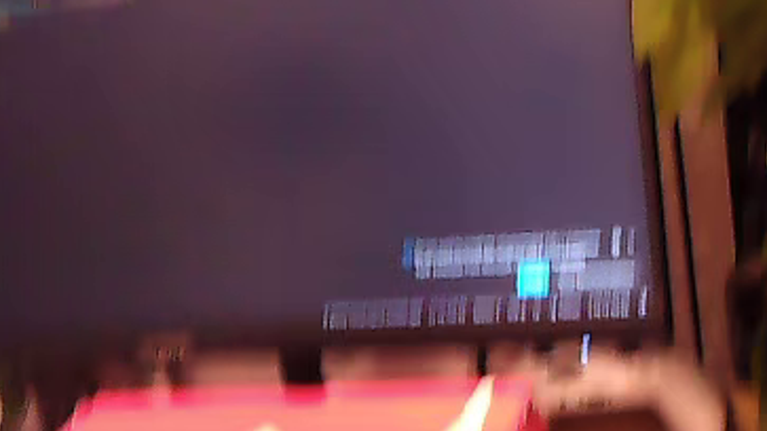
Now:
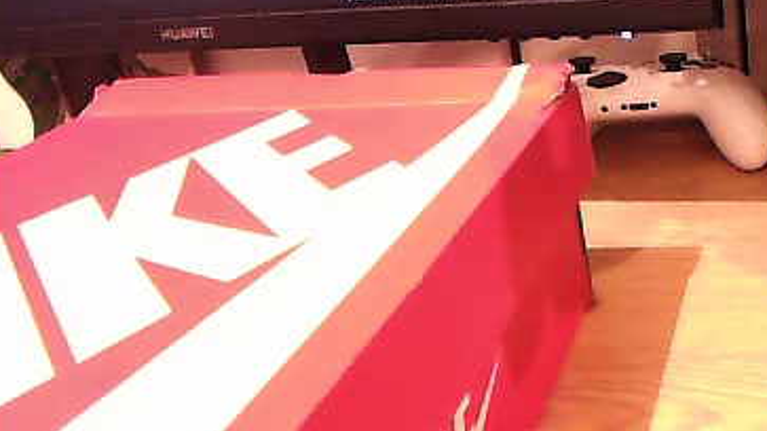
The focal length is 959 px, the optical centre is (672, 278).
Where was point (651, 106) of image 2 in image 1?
[607, 403]
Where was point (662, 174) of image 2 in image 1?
out of view
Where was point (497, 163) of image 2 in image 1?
out of view
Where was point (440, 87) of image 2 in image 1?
[411, 407]
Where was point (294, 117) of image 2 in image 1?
out of view
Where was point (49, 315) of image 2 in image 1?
out of view
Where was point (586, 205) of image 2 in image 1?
out of view
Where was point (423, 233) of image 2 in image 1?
out of view
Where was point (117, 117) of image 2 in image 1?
out of view
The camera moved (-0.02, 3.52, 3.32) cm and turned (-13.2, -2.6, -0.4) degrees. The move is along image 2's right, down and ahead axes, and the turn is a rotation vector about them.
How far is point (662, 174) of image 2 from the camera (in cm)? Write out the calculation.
Match in image 1: out of view, so can't triangulate
Depth by eye ≈ 56.5 cm
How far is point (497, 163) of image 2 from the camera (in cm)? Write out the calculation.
Match in image 1: out of view, so can't triangulate
Depth by eye ≈ 32.1 cm
